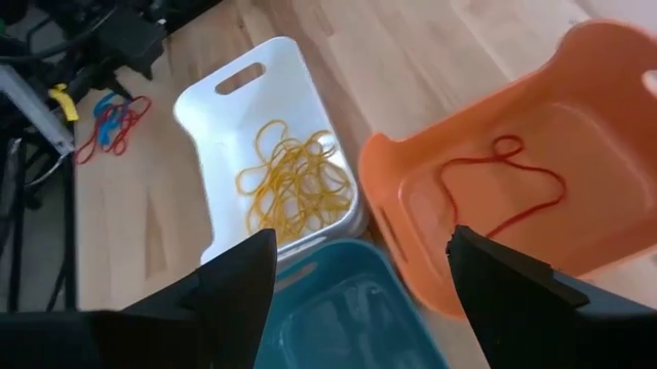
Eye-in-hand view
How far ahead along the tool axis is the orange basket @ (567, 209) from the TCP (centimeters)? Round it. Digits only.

14

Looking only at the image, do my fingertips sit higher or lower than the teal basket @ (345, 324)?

higher

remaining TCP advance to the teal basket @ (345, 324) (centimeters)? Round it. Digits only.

13

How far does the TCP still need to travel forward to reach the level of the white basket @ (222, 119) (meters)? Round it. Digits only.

0.28

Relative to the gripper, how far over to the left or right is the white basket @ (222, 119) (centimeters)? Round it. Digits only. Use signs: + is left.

+14

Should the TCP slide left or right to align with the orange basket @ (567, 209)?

right

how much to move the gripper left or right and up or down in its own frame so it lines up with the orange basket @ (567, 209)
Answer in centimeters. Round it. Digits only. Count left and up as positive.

[-17, -5]

